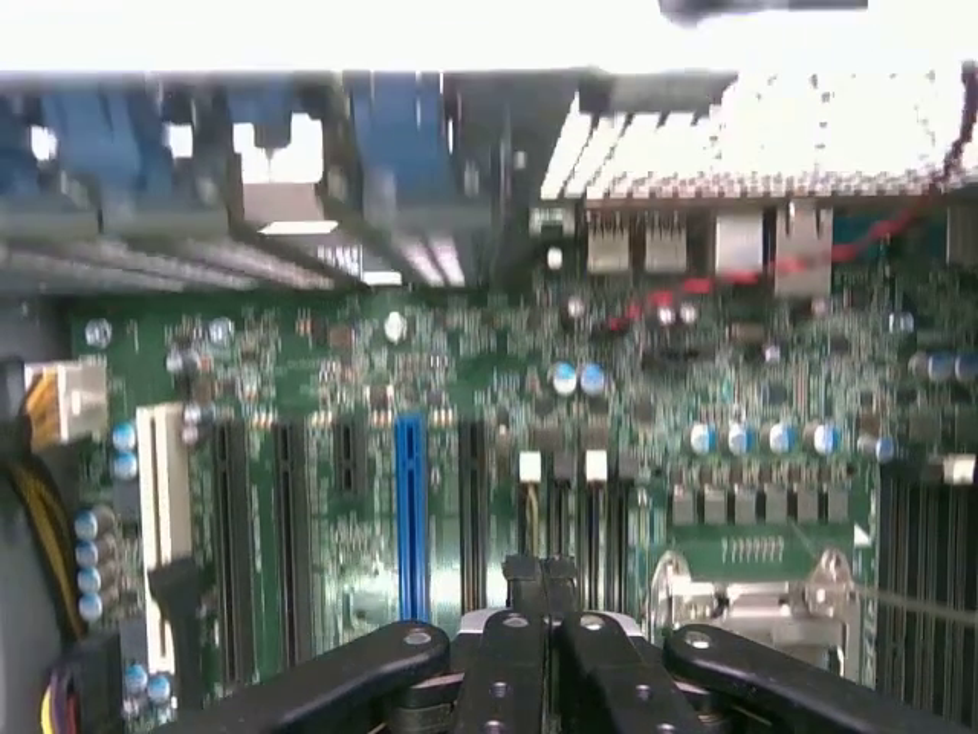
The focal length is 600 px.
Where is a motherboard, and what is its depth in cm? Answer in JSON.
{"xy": [352, 454], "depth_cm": 19.9}
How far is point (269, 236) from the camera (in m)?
0.109
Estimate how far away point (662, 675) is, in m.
0.085
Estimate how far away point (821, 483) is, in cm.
20.6
